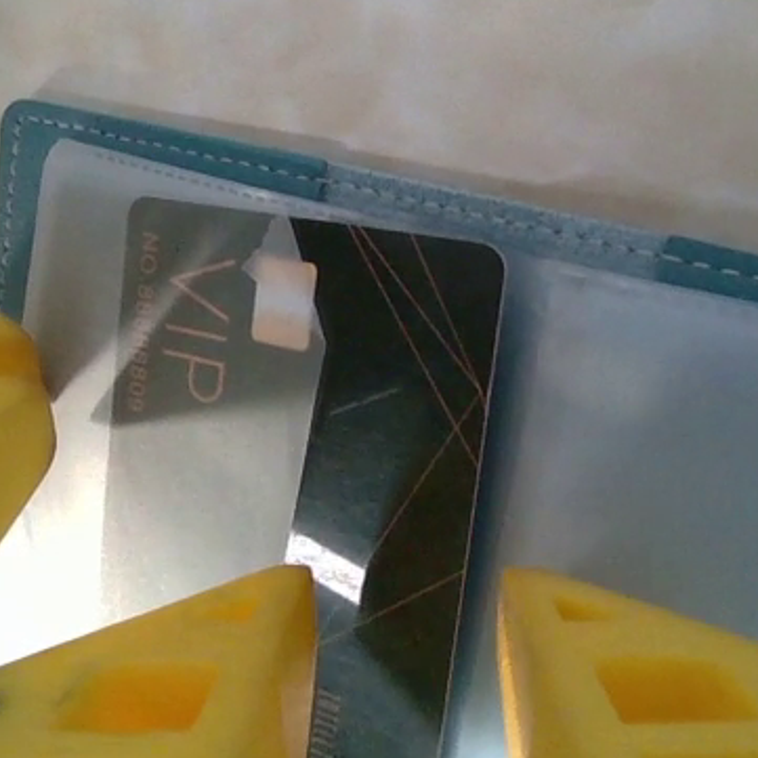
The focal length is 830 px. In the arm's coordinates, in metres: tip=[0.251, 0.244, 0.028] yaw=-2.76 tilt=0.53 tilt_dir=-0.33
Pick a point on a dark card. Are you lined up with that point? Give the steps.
Dark card: pixel (404, 393)
Where the gripper would land: (436, 578)
Offset right in the picture ≈ -0.004 m
Offset up in the picture ≈ 0.022 m
Picture right, in the arm's axes = (cos(yaw), sin(yaw)) = (cos(-2.76), sin(-2.76)) = (-0.928, -0.372)
Picture up, in the arm's axes = (-sin(yaw), cos(yaw)) = (0.372, -0.928)
Move = offset right × picture right + offset up × picture up = -0.004 × (-0.928, -0.372) + 0.022 × (0.372, -0.928) = (0.012, -0.019) m
Target = tip + move = (0.251, 0.244) + (0.012, -0.019) = (0.263, 0.225) m
Length of the move = √(0.012² + (-0.019)²) = 0.022 m
Lined up (within 0.02 m)? 0.022 ≥ 0.02, so no
